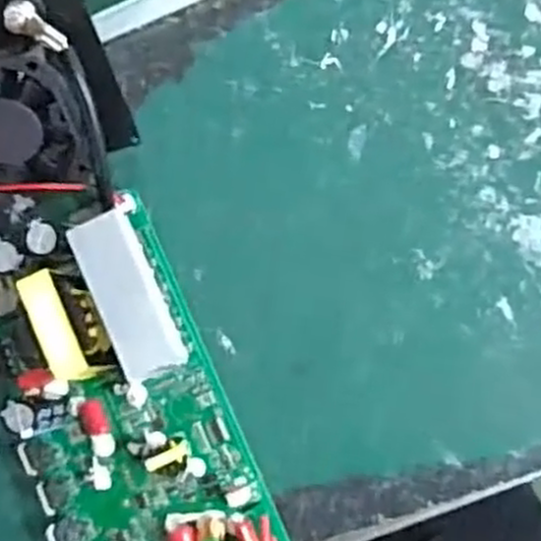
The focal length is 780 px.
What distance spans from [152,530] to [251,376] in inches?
3.38

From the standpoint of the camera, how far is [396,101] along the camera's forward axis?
376mm

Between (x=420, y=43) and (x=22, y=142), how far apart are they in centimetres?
19.2

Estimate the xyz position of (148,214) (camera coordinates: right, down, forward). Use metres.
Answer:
(-0.060, -0.027, 0.378)

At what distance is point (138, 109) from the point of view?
38.1 centimetres

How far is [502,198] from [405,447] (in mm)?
124

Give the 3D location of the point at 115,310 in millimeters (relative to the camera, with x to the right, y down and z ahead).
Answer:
(-65, 17, 322)

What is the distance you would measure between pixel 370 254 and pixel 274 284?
47 mm

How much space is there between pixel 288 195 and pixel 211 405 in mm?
107

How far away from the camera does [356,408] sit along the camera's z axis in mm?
366

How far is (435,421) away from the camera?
36.0 cm

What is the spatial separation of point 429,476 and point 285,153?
166mm

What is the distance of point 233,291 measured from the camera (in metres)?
0.373

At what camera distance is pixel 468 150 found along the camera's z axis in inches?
14.61

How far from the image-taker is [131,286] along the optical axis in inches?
12.66

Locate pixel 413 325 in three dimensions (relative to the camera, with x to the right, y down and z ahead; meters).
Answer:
(0.067, 0.026, 0.365)

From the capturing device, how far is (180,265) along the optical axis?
374 mm

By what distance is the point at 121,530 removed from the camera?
1.192 ft
